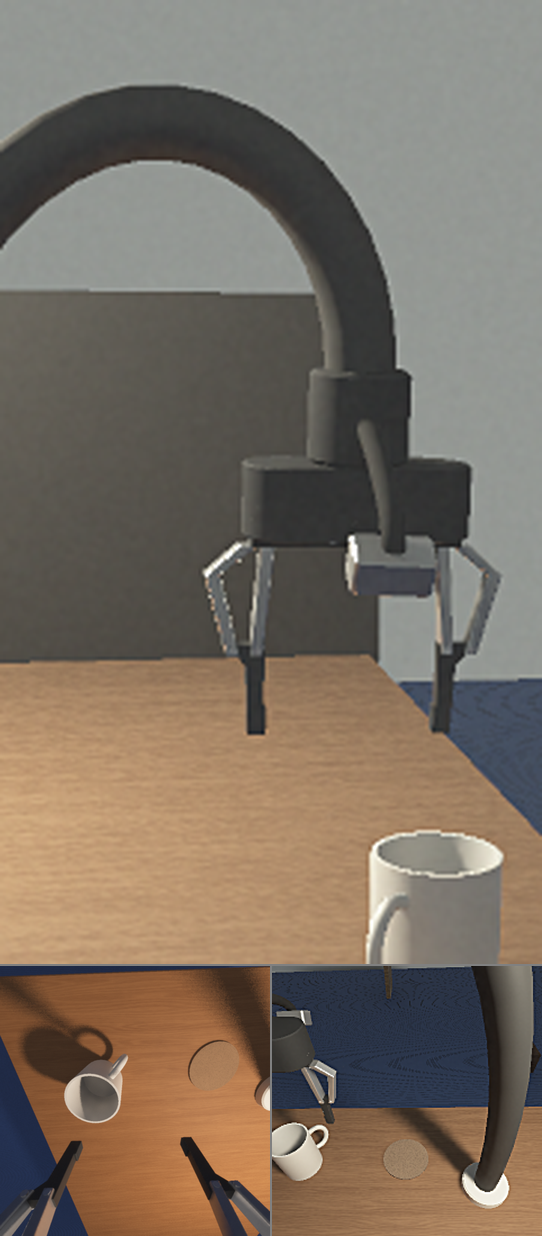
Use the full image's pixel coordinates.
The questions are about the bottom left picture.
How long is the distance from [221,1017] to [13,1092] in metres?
1.610

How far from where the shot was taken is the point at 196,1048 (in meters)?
0.273

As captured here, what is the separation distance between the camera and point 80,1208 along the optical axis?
0.508 metres

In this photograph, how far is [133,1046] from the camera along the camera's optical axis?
266mm

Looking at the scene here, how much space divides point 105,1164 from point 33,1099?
255mm

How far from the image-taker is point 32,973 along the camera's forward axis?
2.958 ft

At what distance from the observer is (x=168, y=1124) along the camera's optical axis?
0.355 metres

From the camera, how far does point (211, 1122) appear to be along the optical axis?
0.358m

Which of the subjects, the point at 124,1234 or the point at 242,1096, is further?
the point at 124,1234

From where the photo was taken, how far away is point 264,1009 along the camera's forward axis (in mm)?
248

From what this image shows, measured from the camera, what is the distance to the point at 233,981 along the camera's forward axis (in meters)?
0.228

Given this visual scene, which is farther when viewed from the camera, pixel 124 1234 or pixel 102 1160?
pixel 124 1234

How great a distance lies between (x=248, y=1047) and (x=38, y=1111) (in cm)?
46.7

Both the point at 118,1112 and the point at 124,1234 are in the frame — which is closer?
the point at 118,1112

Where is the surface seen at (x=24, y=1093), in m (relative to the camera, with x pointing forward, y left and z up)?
(1.271, 1.006, 0.064)

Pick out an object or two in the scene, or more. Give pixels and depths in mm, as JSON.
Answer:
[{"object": "coaster", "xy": [213, 1066], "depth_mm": 287}, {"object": "mug", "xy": [96, 1091], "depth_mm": 299}]

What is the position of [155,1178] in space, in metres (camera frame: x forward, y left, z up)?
(0.453, -0.065, -0.252)

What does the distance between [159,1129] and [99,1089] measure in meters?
0.181
